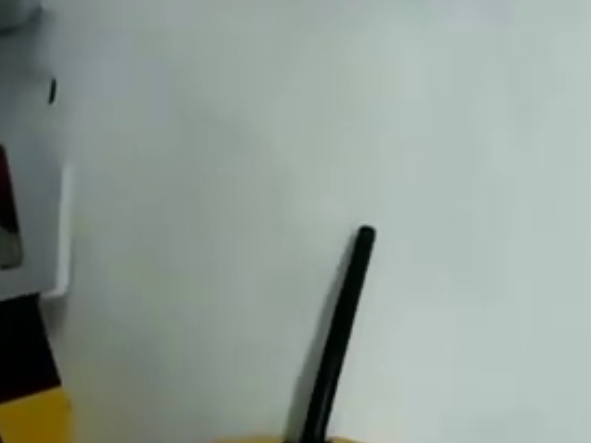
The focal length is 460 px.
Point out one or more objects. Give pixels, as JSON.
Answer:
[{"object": "black cable", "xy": [336, 319]}]

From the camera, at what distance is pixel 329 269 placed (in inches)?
5.86

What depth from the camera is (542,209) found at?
173mm

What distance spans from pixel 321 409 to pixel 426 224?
0.254ft

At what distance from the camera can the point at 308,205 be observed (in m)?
0.158

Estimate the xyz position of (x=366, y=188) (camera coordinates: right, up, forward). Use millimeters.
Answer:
(26, 12, 165)

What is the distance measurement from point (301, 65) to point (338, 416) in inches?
5.54

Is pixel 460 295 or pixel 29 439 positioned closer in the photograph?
pixel 29 439

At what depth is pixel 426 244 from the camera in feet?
0.518

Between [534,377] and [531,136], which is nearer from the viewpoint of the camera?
[534,377]

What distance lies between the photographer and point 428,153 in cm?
17.6

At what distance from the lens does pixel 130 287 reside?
0.137 meters

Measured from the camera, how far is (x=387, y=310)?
0.145 meters

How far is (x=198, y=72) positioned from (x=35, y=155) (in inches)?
4.25

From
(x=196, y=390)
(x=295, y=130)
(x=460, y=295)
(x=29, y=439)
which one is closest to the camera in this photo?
(x=29, y=439)

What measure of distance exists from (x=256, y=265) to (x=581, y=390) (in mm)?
131

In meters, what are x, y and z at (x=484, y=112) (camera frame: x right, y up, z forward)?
(0.087, 0.050, 0.193)

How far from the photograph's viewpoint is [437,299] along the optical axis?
0.488ft
